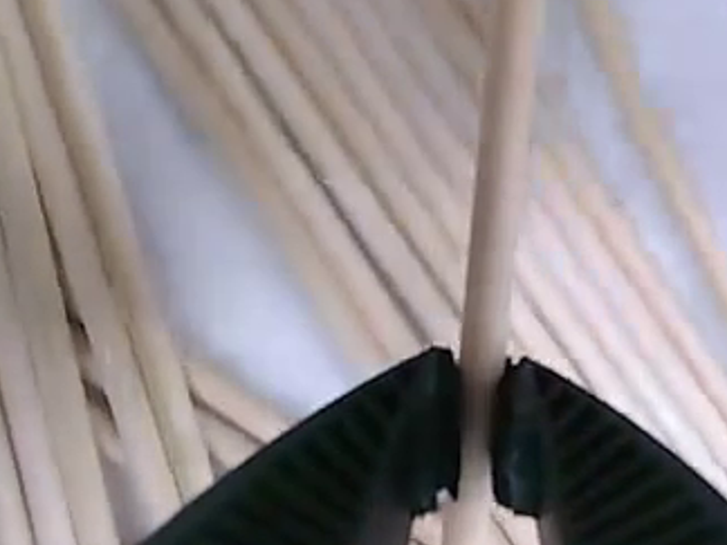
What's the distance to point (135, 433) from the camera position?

Maybe 17.0 centimeters.

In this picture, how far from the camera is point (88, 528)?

About 17.2 centimeters from the camera.

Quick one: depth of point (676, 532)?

Point (676, 532) sits about 9.4 centimeters away.

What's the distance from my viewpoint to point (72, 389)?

About 17.1 centimeters.

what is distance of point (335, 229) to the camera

I'd say 17.2 centimeters.

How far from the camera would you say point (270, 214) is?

Its depth is about 17.1 centimeters.

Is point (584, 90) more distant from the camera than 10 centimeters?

yes

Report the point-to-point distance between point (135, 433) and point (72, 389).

Around 1.2 centimeters, point to point.

